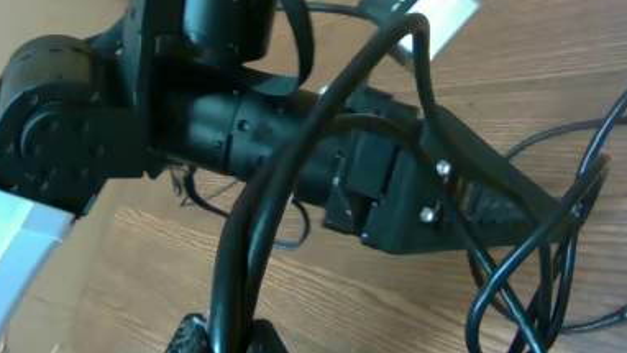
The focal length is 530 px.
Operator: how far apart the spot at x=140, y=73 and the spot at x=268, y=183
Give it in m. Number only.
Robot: 0.153
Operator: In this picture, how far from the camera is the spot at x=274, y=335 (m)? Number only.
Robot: 0.084
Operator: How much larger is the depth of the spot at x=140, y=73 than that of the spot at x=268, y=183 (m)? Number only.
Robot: 0.128
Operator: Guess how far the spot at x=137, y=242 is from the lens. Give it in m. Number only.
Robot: 0.914
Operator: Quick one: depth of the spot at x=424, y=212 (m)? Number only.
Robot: 0.238
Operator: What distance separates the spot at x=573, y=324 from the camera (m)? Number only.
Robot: 0.401
